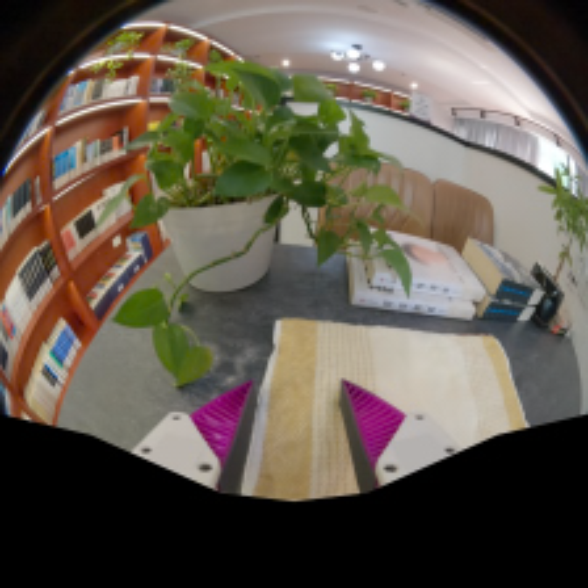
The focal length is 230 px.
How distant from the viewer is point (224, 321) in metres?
0.271

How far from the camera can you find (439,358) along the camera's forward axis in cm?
22.0

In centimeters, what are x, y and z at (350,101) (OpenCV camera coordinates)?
(30.4, -104.4, 87.9)

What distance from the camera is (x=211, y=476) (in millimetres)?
56

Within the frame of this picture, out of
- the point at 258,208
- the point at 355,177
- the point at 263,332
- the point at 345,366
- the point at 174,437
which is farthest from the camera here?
the point at 355,177

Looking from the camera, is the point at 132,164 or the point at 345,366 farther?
the point at 132,164

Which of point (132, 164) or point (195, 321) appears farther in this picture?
point (132, 164)

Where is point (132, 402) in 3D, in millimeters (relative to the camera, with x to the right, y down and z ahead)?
(-168, 114, 171)

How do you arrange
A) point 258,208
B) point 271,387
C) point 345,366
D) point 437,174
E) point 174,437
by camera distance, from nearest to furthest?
point 174,437 → point 271,387 → point 345,366 → point 258,208 → point 437,174

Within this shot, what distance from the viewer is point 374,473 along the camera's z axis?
0.197 feet

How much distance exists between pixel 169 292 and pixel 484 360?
1.483 feet

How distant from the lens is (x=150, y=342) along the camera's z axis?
0.234m

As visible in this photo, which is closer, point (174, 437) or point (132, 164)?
point (174, 437)

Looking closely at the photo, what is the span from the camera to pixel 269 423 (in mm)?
167

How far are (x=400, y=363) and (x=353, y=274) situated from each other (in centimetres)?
14.7

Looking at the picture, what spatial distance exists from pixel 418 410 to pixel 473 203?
1.016 metres

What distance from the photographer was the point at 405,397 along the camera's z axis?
0.186 m

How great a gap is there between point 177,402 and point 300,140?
287 millimetres

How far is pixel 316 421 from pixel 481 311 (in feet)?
1.074

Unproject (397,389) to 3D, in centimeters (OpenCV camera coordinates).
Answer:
(10.1, 9.4, 19.4)

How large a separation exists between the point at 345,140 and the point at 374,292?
195 millimetres

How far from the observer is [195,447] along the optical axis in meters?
0.071

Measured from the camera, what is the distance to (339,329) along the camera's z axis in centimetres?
25.2
